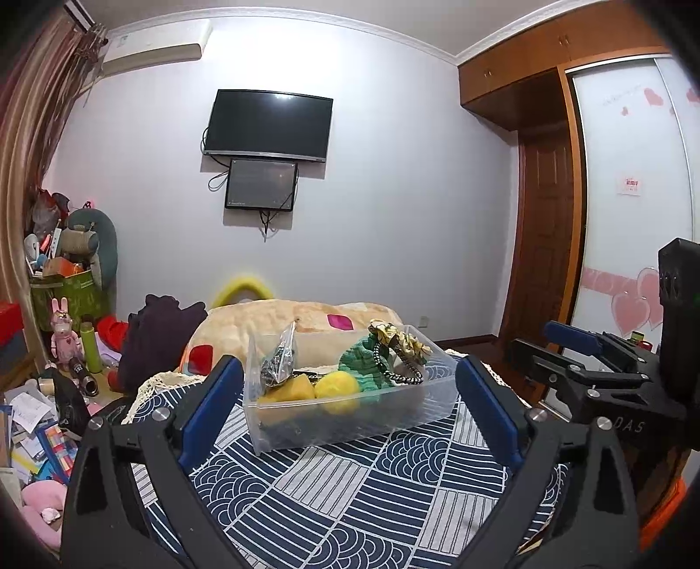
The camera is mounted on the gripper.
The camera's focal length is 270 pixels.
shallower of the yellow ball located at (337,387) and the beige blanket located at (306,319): the yellow ball
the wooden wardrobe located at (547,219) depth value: 168 cm
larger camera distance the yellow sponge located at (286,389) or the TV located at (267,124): the TV
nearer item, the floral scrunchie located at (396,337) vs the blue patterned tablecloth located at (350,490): the blue patterned tablecloth
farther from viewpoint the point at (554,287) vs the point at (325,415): the point at (554,287)
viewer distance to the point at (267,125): 129 cm
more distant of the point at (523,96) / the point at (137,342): the point at (523,96)
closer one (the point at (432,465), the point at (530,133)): the point at (432,465)
